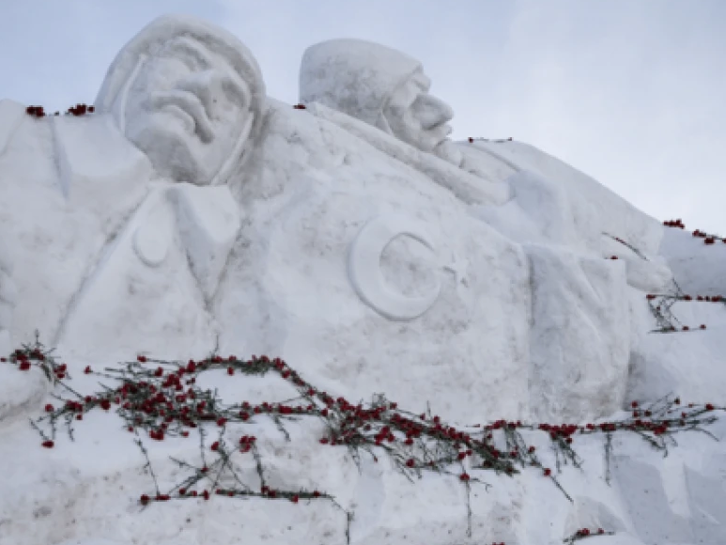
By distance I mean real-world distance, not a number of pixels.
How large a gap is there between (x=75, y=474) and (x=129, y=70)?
13.2 feet

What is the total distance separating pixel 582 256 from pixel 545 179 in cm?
135

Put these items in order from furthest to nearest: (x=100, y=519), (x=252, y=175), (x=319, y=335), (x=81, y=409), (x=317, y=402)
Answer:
(x=252, y=175), (x=319, y=335), (x=317, y=402), (x=81, y=409), (x=100, y=519)

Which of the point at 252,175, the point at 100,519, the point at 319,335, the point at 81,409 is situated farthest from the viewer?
the point at 252,175

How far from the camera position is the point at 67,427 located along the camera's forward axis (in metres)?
3.30

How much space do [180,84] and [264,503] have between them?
3649 millimetres

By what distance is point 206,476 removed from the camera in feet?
10.8

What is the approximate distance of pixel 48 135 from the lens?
5474 mm

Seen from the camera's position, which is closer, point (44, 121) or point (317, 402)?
point (317, 402)

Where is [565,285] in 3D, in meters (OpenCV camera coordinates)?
(1.97, 0.12, 6.63)

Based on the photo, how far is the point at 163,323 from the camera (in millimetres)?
5118

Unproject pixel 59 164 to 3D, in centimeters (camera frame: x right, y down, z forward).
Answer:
(-226, -80, 523)

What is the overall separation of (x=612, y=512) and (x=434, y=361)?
1.88m

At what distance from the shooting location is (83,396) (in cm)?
372

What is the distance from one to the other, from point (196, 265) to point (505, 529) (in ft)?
10.2

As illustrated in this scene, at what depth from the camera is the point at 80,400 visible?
3667 millimetres

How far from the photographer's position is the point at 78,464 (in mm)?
3006

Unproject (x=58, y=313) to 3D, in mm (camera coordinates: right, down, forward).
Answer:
(-2036, 274, 4683)

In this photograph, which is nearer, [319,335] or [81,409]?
[81,409]

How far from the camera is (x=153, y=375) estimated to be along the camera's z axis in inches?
167

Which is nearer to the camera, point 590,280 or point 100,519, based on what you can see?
point 100,519

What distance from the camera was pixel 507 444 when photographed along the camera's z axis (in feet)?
16.4

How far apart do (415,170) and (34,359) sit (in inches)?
188
